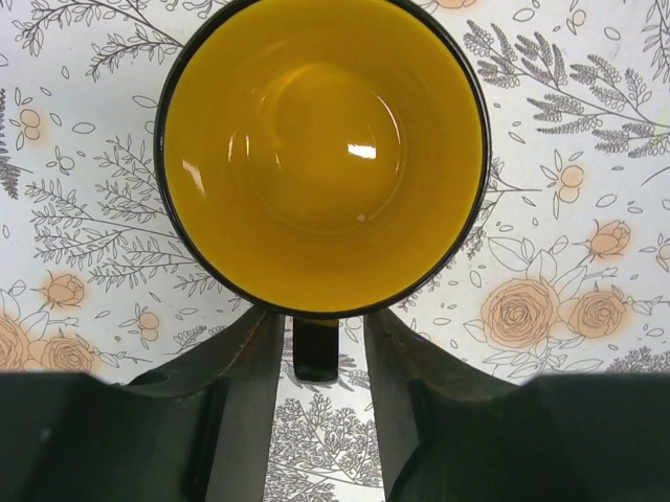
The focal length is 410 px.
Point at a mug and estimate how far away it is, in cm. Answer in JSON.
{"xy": [321, 143], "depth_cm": 17.4}
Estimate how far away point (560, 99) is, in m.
0.182
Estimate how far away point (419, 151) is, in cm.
14.7
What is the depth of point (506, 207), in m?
0.195
